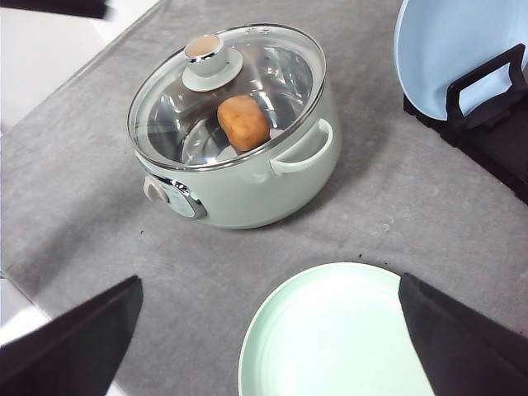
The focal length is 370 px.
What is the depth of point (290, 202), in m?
0.423
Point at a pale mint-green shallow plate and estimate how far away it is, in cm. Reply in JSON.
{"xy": [327, 334], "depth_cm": 36.9}
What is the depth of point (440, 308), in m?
0.098
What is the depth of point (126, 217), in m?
0.543
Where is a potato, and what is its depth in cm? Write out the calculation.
Pixel: (242, 121)
Endpoints: (225, 132), (261, 111)
Size in pixels = sqrt((261 - 225)^2 + (132 - 111)^2) = 42 px
True size: about 5.2 cm
Distance from the camera = focal length * true size / size in pixels = 370 * 5.2 / 42 = 45.8 cm
